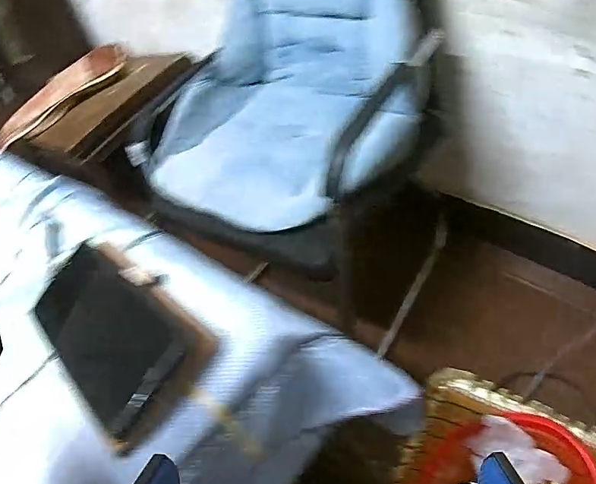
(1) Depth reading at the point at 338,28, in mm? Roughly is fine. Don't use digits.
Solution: eight hundred sixty-three millimetres
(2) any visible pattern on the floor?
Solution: Yes, it's brownish-red with pale lines running across it, like tile joints.
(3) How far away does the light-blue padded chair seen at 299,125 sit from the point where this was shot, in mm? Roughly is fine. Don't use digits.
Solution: nine hundred forty-six millimetres
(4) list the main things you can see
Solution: A padded chair with armrests, a cloth-covered table with a dark flat rectangular object on it, a small wooden table, and a red container with crumpled white stuff inside.
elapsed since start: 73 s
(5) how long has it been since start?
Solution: 73 s
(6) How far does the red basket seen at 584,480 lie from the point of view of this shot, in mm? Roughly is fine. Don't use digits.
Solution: three hundred eighty-eight millimetres
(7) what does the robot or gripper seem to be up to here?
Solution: Unclear, maybe tidying up
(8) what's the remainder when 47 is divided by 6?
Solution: The remainder is 5, since 6 times 7 is 42.
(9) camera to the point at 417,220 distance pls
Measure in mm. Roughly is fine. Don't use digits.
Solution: one thousand three hundred twenty-two millimetres
